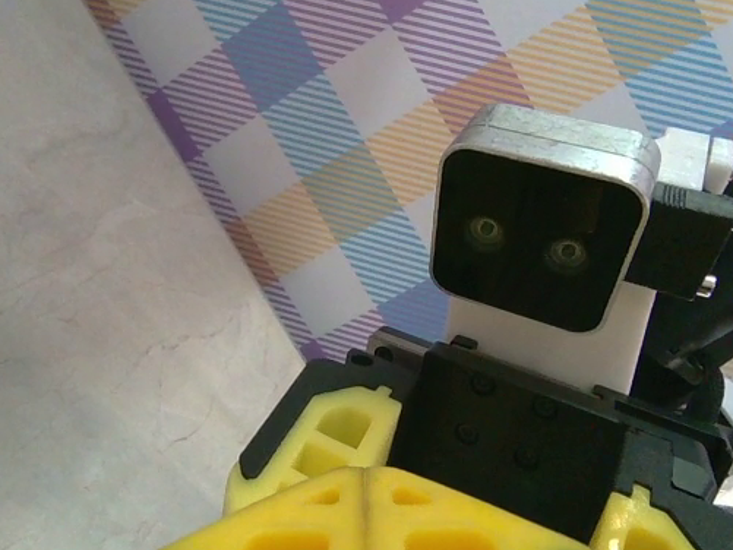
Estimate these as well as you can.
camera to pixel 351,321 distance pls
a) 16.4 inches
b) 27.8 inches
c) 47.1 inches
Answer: b) 27.8 inches
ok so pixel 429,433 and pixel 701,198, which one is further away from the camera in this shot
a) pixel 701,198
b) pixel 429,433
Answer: b) pixel 429,433
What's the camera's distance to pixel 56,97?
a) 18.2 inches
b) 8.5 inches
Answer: a) 18.2 inches
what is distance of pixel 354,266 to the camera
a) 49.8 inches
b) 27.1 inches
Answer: b) 27.1 inches
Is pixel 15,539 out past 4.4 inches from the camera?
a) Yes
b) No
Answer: a) Yes
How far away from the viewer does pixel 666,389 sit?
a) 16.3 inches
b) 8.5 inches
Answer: b) 8.5 inches
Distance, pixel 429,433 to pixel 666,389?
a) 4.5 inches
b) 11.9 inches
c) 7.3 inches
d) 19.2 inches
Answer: a) 4.5 inches
